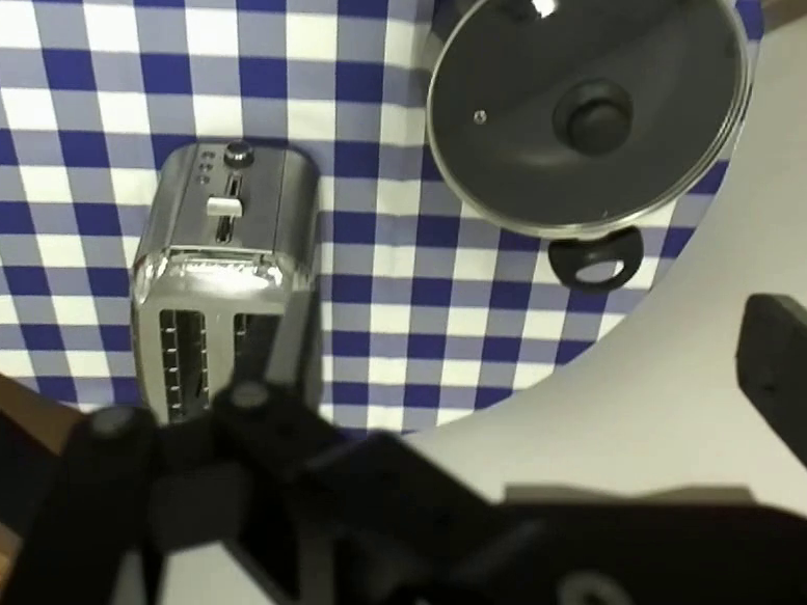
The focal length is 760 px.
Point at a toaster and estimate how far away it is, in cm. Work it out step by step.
Position in the image: (229, 244)
Endpoints: (131, 281), (315, 284)
Size in pixels = √((315 − 131)² + (284 − 281)²) = 184 px
Real size ≈ 14.3 cm
Distance from the camera = focal length × real size / size in pixels = 760 × 14.3 / 184 = 59.1 cm
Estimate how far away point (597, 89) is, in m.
0.551
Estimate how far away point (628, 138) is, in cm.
59.4
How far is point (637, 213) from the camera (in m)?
0.638
